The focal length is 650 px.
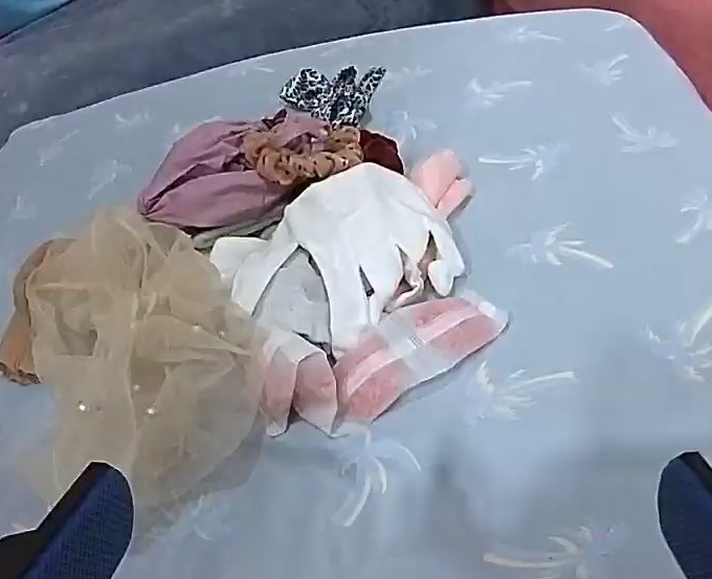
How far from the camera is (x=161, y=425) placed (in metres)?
0.28

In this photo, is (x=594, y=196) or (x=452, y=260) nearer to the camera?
(x=452, y=260)

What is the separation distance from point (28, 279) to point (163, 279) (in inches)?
4.26

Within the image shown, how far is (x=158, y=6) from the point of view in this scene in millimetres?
801

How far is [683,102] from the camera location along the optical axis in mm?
415

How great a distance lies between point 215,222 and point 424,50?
273 millimetres

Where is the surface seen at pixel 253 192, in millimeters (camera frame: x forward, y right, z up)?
(367, -59, 56)

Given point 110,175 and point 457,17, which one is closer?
point 110,175

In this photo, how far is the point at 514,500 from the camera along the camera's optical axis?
0.849ft

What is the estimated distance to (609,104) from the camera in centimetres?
42.8

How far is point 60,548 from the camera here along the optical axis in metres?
0.08

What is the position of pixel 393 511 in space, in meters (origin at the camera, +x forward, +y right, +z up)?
(0.269, 0.015, -0.097)

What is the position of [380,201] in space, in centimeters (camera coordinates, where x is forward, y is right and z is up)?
(34.2, 1.3, 4.7)

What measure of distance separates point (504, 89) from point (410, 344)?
0.26 m

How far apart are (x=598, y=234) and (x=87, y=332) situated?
28.9 centimetres

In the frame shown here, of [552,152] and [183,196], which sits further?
[552,152]

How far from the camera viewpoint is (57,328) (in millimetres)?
330

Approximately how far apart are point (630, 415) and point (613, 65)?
12.36 inches

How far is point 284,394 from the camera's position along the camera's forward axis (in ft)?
0.96

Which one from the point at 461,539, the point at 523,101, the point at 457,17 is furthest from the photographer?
the point at 457,17

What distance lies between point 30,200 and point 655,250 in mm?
503

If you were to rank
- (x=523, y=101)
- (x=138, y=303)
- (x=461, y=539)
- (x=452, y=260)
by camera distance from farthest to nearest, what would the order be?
(x=523, y=101), (x=452, y=260), (x=138, y=303), (x=461, y=539)

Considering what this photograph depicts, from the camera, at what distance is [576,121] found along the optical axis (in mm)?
422
